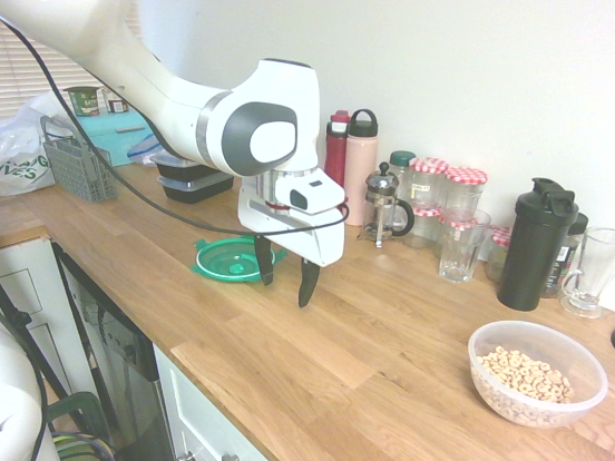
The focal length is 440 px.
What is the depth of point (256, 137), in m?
0.482
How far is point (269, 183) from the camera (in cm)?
58.9
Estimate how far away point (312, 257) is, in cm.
61.5
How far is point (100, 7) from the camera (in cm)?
32.2
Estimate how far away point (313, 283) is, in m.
0.672
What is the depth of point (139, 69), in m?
0.477
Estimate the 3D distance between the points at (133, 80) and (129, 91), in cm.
1.3
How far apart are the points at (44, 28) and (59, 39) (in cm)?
1.3
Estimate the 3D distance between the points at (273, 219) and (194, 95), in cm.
20.6
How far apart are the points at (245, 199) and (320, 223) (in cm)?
16.9
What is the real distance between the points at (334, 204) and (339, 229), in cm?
3.6
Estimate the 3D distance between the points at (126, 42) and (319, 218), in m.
0.290
